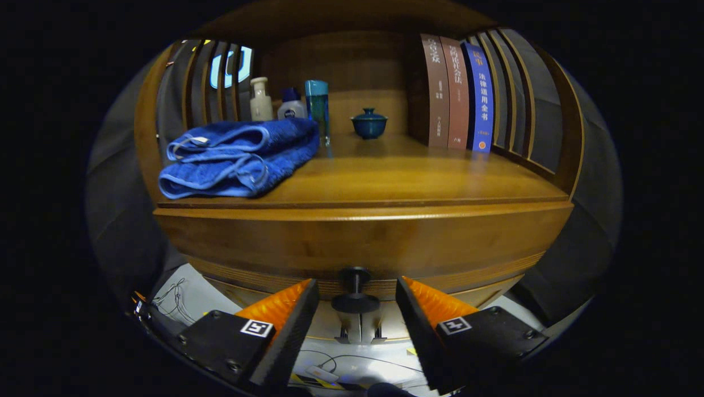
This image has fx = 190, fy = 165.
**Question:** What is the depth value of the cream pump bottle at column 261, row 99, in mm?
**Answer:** Depth: 283 mm.

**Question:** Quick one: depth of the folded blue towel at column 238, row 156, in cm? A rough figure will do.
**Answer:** The camera is 14 cm from the folded blue towel at column 238, row 156.

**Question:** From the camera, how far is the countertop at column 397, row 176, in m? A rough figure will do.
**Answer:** Close to 0.16 m.

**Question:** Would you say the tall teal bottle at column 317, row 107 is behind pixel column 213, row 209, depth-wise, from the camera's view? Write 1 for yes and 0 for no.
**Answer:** 1

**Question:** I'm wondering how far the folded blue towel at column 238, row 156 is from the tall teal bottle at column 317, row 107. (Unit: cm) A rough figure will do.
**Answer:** approx 21 cm

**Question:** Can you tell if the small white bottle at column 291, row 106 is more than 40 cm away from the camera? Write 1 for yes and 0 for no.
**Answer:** 0

